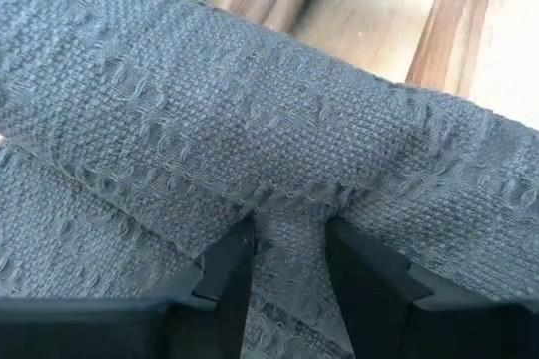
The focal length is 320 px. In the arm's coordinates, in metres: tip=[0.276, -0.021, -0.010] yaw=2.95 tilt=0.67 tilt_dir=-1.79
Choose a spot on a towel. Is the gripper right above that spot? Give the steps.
Towel: pixel (291, 239)
Spot straight below the gripper: (294, 238)
Offset right in the image: about -0.002 m
Offset up in the image: about -0.001 m
Image right, in the arm's axes = (cos(yaw), sin(yaw)) = (cos(2.95), sin(2.95)) = (-0.982, 0.190)
Image up, in the arm's axes = (-sin(yaw), cos(yaw)) = (-0.190, -0.982)
Move = offset right * image right + offset up * image up = -0.002 * (-0.982, 0.190) + (-0.001) * (-0.190, -0.982) = (0.002, 0.001) m
Goal = tip + move = (0.276, -0.021) + (0.002, 0.001) = (0.278, -0.020) m
Distance to move = sqrt(0.002^2 + 0.001^2) = 0.002 m
Lined up (within 0.02 m)? 0.002 < 0.02, so yes
